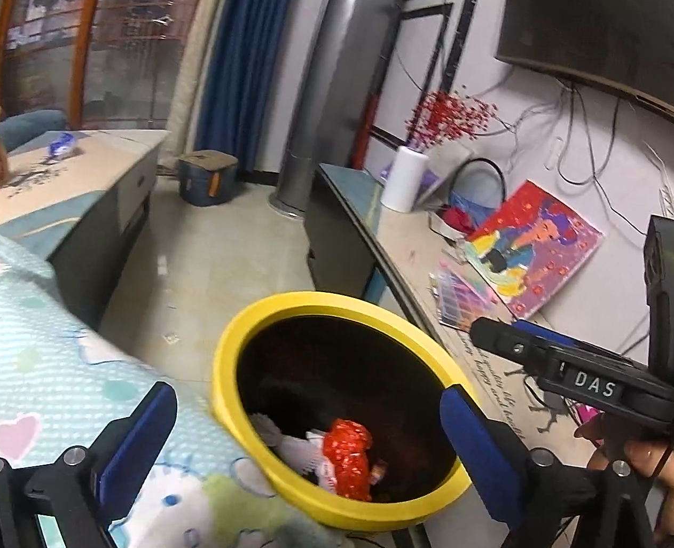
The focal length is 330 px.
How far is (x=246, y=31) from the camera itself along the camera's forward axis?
1391 millimetres

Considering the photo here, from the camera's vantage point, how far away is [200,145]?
1709mm

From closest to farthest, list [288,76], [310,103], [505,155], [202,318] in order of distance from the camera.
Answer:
[505,155] < [202,318] < [310,103] < [288,76]

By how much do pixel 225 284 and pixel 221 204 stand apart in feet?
2.332

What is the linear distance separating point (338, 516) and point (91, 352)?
195mm

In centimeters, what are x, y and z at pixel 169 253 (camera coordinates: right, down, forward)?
(-67.7, -9.0, 120.8)

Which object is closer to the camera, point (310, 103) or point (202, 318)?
point (202, 318)

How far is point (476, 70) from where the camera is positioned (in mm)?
949

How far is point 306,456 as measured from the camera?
0.391 m

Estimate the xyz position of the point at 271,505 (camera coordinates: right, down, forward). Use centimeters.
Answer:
(-3.3, 12.5, 14.3)

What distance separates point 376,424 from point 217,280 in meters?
0.919

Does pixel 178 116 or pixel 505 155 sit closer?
pixel 505 155

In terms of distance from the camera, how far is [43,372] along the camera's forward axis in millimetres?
134

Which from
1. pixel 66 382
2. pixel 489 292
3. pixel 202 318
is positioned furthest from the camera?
pixel 202 318

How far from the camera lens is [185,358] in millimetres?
834

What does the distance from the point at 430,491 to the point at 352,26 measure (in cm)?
176.6

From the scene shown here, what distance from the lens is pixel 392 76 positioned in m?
1.550

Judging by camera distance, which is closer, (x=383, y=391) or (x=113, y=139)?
(x=383, y=391)

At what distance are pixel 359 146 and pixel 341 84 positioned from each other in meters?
0.400

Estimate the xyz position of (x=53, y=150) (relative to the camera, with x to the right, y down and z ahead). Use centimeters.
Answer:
(-97.0, -46.3, 76.1)

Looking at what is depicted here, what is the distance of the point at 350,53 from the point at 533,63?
3.399 ft

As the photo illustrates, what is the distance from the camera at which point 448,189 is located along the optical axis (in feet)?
3.490

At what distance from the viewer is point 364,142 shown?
5.797 feet
